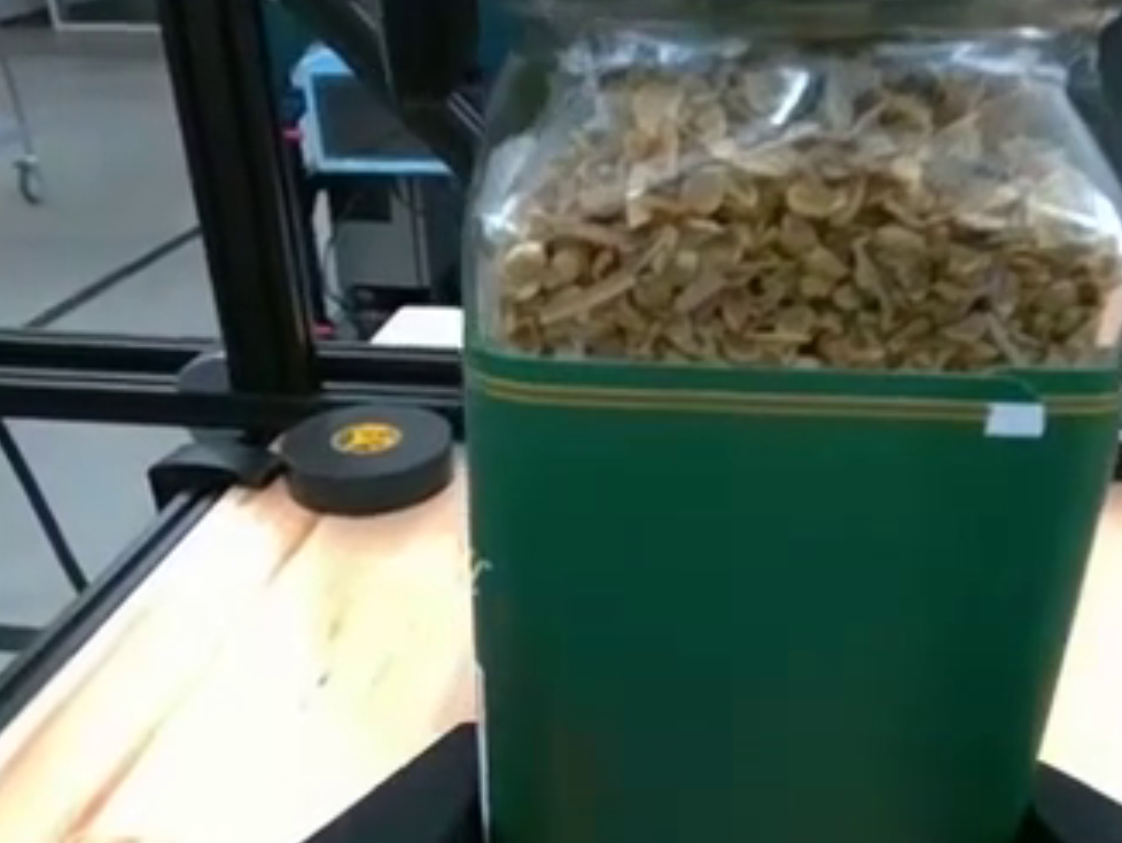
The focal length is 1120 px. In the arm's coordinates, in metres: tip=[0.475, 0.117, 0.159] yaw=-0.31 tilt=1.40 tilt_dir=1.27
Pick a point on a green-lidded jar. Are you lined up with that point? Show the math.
Green-lidded jar: at (810, 249)
Going straight down, the gripper lands: below the picture
Gap right in the picture ≈ 0.002 m
Gap up in the picture ≈ -0.019 m (measured in the arm's xy plane; from this camera angle, the point appears above the landing spot)
Picture right, in the arm's axes = (cos(yaw), sin(yaw)) = (cos(-0.31), sin(-0.31)) = (0.952, -0.305)
Picture up, in the arm's axes = (-sin(yaw), cos(yaw)) = (0.305, 0.952)
Move = gap right × picture right + gap up × picture up = 0.002 × (0.952, -0.305) + (-0.019) × (0.305, 0.952) = (-0.004, -0.019) m
New position = tip + move = (0.475, 0.117) + (-0.004, -0.019) = (0.471, 0.098) m
Distance to move = √((-0.004)² + (-0.019)²) = 0.019 m
Lined up (within 0.02 m)? 0.019 < 0.02, so yes
